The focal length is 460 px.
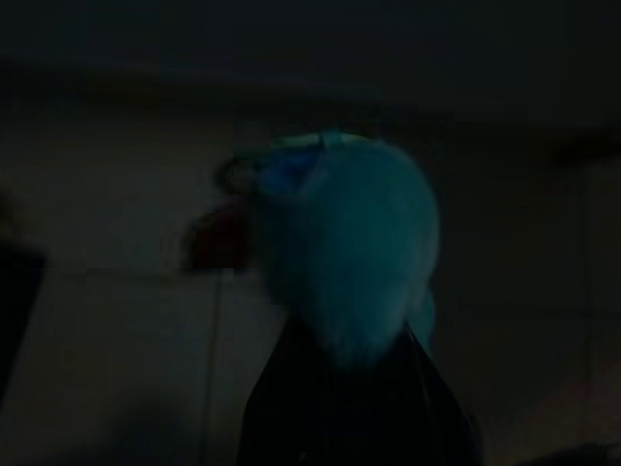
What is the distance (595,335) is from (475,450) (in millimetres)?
778

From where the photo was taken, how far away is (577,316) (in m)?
0.711

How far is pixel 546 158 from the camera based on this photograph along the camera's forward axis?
0.749 meters

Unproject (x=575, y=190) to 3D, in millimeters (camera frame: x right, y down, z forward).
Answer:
(430, -69, 747)

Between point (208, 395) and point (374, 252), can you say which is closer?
point (374, 252)

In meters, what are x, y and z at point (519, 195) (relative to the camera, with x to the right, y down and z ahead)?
(0.332, -0.060, 0.734)

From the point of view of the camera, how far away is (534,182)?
29.16 inches

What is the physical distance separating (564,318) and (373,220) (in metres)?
0.749

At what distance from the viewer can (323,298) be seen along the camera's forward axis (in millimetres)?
74

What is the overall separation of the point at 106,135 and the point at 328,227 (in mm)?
752

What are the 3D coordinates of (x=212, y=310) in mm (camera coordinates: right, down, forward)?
(-138, 108, 641)

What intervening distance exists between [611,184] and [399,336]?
2.745 feet

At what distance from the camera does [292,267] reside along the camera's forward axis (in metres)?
0.076

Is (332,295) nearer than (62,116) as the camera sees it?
Yes

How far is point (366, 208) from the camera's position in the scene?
78 millimetres

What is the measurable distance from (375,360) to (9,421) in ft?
2.286

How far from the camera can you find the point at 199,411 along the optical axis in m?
0.618

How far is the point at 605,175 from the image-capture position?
0.755m

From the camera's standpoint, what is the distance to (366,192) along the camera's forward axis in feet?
0.260
